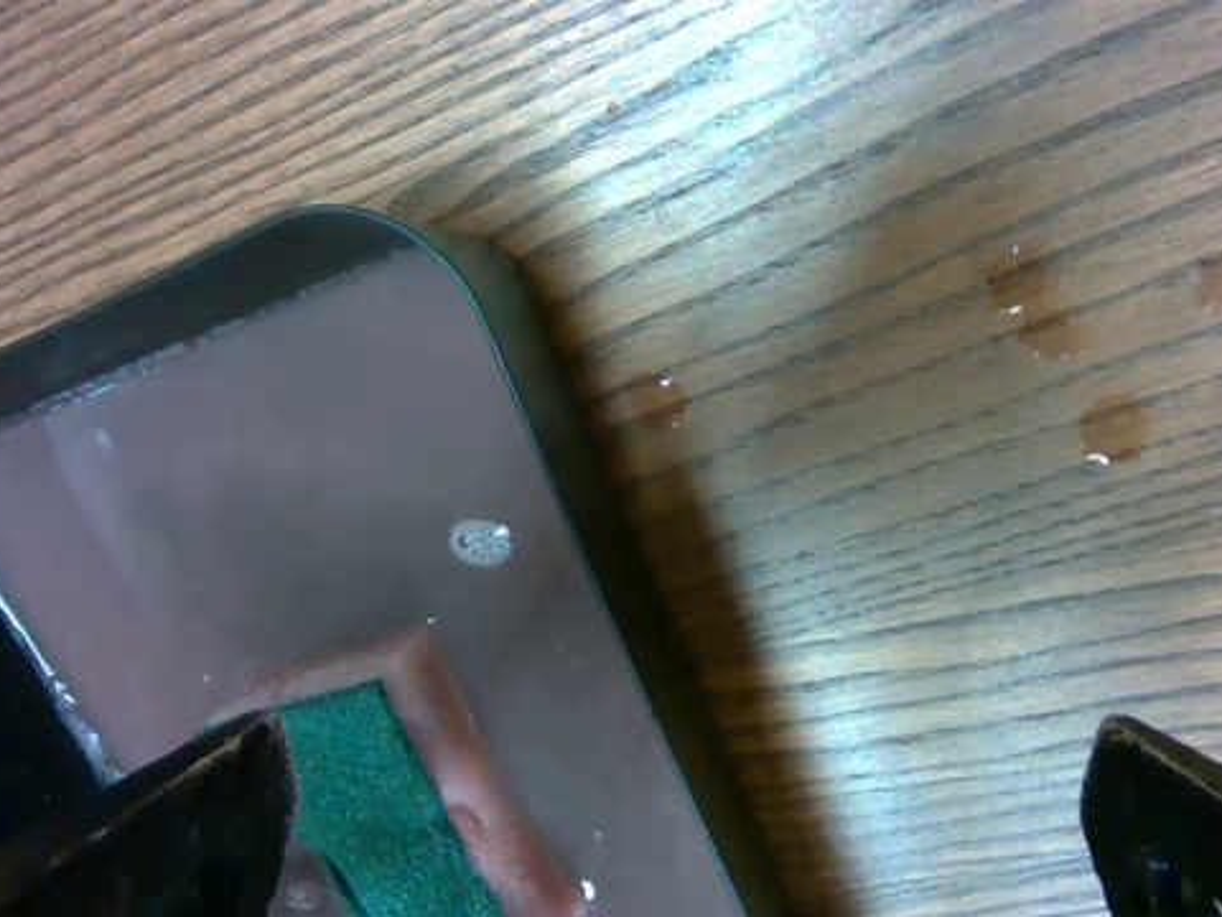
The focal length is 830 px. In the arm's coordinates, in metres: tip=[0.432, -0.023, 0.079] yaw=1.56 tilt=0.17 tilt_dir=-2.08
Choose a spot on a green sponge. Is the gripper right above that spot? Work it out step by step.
Green sponge: pixel (372, 818)
Going straight down, the gripper lands at: (745, 486)
Error right in the image: about -0.090 m
Error up in the image: about -0.092 m
Image right, in the arm's axes = (cos(yaw), sin(yaw)) = (cos(1.56), sin(1.56)) = (0.011, 1.000)
Image up, in the arm's axes = (-sin(yaw), cos(yaw)) = (-1.000, 0.011)
Move = error right * image right + error up * image up = -0.090 * (0.011, 1.000) + (-0.092) * (-1.000, 0.011) = (0.091, -0.091) m
Goal = tip + move = (0.432, -0.023) + (0.091, -0.091) = (0.523, -0.114) m
Length of the move = sqrt(0.091^2 + (-0.091)^2) = 0.129 m
Lined up (within 0.02 m)? 0.129 >= 0.02, so no
